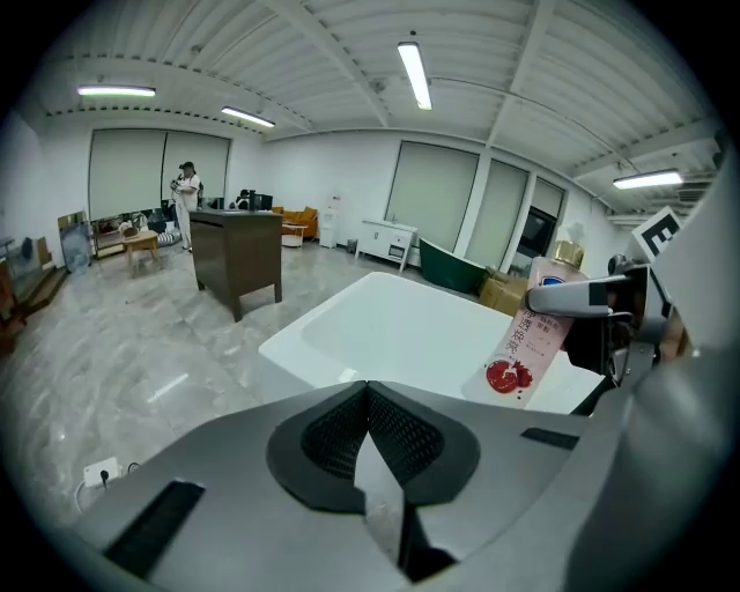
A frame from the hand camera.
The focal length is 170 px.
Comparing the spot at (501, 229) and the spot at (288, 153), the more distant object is the spot at (288, 153).
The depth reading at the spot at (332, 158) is 3.24 m.
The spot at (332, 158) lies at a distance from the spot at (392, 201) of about 1.73 m.
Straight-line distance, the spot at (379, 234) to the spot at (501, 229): 2.34 m.
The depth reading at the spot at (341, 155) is 3.15 m.
